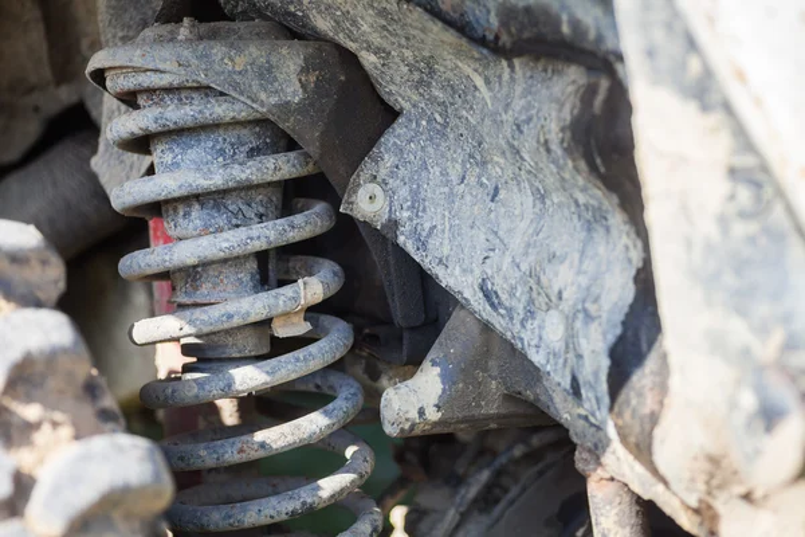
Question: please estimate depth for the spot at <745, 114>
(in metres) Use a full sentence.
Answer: Relative to the camera, the spot at <745, 114> sits at a depth of 0.693 m.

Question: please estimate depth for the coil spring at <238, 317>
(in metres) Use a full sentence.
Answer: Relative to the camera, the coil spring at <238, 317> sits at a depth of 0.933 m.

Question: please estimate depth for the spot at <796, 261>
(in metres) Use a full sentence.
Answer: Relative to the camera, the spot at <796, 261> sits at a depth of 0.689 m.

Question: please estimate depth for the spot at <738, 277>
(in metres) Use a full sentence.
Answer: Relative to the camera, the spot at <738, 277> sits at a depth of 0.704 m.

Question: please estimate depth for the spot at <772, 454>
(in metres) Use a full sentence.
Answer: Relative to the camera, the spot at <772, 454> sits at a depth of 0.692 m.

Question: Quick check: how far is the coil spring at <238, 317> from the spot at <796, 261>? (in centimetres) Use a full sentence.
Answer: Going straight from the coil spring at <238, 317> to the spot at <796, 261> covers 39.1 cm.

